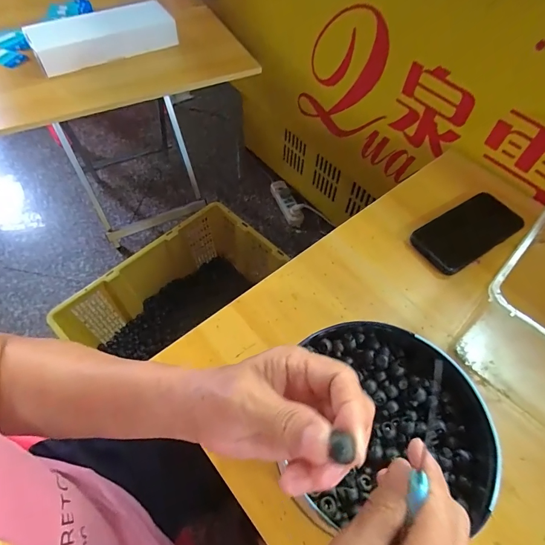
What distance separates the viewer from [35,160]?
132.0cm

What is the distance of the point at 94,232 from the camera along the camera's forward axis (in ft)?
3.755

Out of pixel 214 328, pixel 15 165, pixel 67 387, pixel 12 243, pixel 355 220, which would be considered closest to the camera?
pixel 67 387

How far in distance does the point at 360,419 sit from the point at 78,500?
209 mm

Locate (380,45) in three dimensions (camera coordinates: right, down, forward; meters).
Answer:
(0.195, -0.410, 0.642)

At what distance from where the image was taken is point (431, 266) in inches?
19.02

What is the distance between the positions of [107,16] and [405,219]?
2.348 feet

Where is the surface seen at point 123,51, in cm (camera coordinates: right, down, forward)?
(-31.9, -47.4, 76.3)

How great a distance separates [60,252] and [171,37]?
717 millimetres

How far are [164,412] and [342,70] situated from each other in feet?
2.416

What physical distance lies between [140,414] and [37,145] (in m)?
1.467

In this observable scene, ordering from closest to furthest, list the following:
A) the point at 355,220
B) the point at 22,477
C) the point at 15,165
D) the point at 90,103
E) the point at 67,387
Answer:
the point at 22,477 < the point at 67,387 < the point at 355,220 < the point at 90,103 < the point at 15,165

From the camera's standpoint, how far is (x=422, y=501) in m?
0.209

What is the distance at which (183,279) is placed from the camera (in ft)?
3.150

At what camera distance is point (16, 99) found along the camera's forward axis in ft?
2.137

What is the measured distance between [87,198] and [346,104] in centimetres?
87.1

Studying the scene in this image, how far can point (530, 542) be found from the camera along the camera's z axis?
0.327 metres

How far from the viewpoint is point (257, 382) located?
215 mm

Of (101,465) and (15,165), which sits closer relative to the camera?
(101,465)

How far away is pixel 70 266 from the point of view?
1.072 meters

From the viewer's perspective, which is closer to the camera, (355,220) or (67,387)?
(67,387)

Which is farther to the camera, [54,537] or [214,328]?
[214,328]

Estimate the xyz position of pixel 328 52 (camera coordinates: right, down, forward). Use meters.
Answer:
(0.116, -0.452, 0.731)
